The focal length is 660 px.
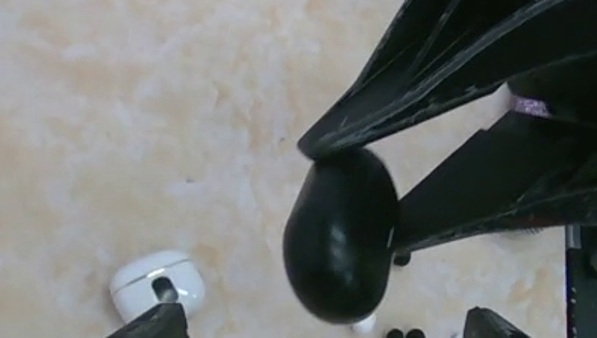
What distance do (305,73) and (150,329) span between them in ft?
1.463

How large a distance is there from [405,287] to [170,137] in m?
0.202

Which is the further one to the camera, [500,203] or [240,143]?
[240,143]

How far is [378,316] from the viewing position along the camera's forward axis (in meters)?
0.447

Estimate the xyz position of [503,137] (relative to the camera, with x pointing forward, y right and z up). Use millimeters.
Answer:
(232, 73, 11)

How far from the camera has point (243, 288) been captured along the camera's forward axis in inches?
16.97

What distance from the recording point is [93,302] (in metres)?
0.399

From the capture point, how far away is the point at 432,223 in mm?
212

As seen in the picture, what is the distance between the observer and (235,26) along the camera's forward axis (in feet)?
1.848

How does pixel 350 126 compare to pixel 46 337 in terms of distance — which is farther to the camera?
pixel 46 337

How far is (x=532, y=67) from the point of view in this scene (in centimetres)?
17.3

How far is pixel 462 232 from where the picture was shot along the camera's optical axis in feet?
0.677

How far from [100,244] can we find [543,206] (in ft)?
1.000

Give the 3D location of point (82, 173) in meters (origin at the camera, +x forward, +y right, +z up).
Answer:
(0.448, -0.145, -0.004)

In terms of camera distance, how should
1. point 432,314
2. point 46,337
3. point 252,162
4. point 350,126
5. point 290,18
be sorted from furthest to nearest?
point 290,18, point 252,162, point 432,314, point 46,337, point 350,126

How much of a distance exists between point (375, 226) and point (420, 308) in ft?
0.936

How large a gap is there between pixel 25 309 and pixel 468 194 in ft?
0.944

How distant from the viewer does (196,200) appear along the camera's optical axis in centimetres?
46.0

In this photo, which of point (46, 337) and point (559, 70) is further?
point (46, 337)

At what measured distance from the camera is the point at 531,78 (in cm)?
22.3

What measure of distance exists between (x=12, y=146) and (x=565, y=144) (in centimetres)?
36.3

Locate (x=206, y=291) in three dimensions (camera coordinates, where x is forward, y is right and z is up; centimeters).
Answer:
(42.3, -5.9, -8.0)

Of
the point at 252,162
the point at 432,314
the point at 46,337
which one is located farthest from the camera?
the point at 252,162
